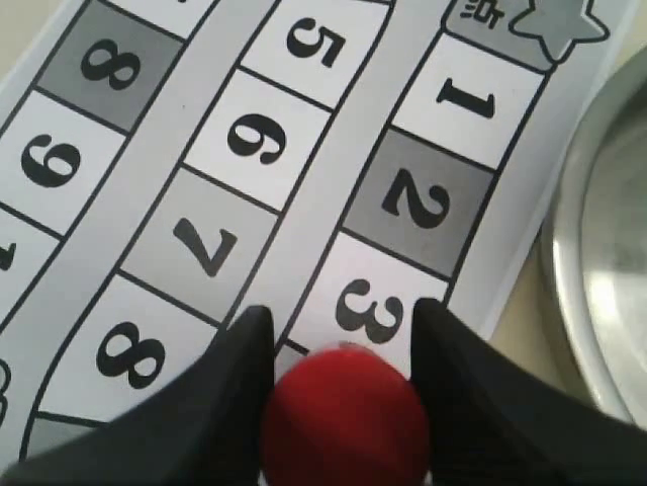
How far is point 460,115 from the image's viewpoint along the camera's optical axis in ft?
0.640

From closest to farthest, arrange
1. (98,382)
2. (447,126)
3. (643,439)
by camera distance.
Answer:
(643,439), (98,382), (447,126)

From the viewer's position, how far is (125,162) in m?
0.194

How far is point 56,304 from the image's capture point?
18.0cm

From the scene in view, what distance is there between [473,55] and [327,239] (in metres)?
0.096

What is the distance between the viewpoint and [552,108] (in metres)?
0.195

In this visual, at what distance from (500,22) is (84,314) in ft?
0.645

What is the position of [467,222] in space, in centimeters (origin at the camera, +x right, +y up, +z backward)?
(5.3, 0.0, -18.4)

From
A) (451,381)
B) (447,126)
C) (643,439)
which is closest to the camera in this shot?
(643,439)

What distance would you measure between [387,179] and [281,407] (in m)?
0.110

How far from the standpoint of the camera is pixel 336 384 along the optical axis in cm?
9.9

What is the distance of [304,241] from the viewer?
184mm

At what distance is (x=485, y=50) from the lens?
0.663 feet

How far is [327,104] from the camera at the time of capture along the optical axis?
0.650ft

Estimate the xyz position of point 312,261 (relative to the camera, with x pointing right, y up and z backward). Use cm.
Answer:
(-0.3, -1.4, -18.2)

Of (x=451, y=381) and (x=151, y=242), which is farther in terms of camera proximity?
(x=151, y=242)

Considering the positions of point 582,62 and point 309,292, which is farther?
point 582,62

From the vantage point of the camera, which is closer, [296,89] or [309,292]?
[309,292]

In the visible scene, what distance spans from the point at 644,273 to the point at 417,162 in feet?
0.290

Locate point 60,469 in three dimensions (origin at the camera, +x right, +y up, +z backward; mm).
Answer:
(-28, -26, -53)

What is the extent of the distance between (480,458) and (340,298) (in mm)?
106

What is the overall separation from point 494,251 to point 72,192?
15.9 cm

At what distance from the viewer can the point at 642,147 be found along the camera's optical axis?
0.186 metres
